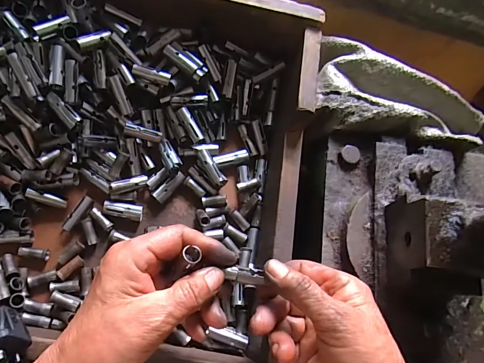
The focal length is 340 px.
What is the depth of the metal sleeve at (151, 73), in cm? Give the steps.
Edges: (131, 69), (171, 80)
True span: about 3.9 cm
Span in pixels = sqrt((171 - 131)^2 + (80 - 69)^2) = 41 px
Depth = focal length * true span / span in pixels = 340 * 3.9 / 41 = 32.3 cm
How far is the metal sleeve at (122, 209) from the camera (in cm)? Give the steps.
Edges: (102, 207), (143, 213)
True span: about 4.0 cm
Span in pixels = sqrt((143 - 102)^2 + (213 - 207)^2) = 41 px
Depth = focal length * true span / span in pixels = 340 * 4.0 / 41 = 33.2 cm
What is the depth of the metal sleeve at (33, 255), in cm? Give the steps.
Edges: (17, 250), (49, 256)
True span: about 3.0 cm
Span in pixels = sqrt((49 - 17)^2 + (256 - 250)^2) = 33 px
Depth = focal length * true span / span in pixels = 340 * 3.0 / 33 = 30.9 cm
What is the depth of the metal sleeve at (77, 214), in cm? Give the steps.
Edges: (90, 197), (64, 231)
True span: about 4.1 cm
Span in pixels = sqrt((90 - 64)^2 + (231 - 197)^2) = 43 px
Depth = focal length * true span / span in pixels = 340 * 4.1 / 43 = 32.4 cm
